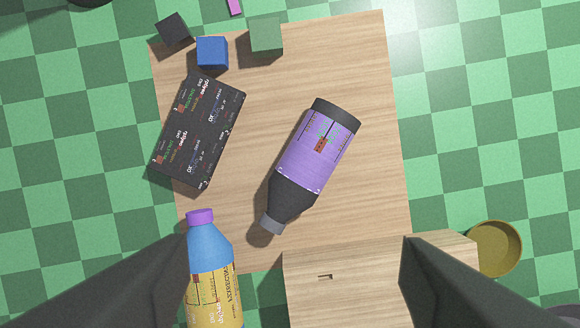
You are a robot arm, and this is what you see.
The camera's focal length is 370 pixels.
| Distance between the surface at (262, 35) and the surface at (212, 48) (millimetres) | 57 |
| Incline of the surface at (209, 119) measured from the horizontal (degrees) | 0 |
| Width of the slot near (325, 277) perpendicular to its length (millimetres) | 6 |
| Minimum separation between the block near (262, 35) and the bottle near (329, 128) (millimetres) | 65 |
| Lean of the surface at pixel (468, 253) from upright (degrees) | 90 |
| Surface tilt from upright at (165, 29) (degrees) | 90 |
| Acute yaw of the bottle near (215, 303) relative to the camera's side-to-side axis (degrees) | 82 |
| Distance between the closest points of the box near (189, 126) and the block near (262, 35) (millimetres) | 43 |
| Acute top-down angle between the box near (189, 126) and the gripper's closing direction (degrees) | 67 |
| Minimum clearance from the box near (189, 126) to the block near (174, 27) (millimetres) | 30 |
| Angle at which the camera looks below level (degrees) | 86 |
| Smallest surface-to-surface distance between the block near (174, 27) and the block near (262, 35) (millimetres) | 65 |
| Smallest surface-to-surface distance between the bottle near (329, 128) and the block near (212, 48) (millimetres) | 106 |
